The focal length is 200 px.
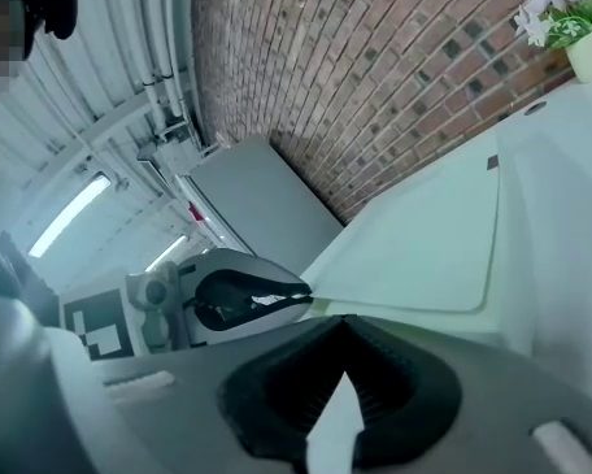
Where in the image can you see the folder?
[432,249]

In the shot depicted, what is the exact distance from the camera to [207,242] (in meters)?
4.544

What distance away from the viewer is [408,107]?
18.36 inches

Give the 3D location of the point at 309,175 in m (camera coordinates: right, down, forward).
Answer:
(0.076, -0.376, 1.174)

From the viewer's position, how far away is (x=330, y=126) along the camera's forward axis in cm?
77.3

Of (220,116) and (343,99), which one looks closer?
(343,99)

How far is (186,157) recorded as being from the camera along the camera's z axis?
7.766ft

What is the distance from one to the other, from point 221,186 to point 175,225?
12.167 ft

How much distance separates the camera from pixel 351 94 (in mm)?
584

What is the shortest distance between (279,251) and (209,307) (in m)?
0.875

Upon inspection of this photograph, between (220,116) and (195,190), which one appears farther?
(220,116)

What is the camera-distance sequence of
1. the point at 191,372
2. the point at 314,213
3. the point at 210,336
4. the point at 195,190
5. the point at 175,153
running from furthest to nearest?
the point at 175,153 > the point at 314,213 > the point at 195,190 > the point at 210,336 > the point at 191,372

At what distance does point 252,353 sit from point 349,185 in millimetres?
979

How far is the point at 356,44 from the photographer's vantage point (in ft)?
1.420

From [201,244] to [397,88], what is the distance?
4.807m

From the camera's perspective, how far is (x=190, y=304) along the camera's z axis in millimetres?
153

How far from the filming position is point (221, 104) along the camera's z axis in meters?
1.406

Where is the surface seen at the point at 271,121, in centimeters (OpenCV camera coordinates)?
(-16.7, -68.1, 107.2)
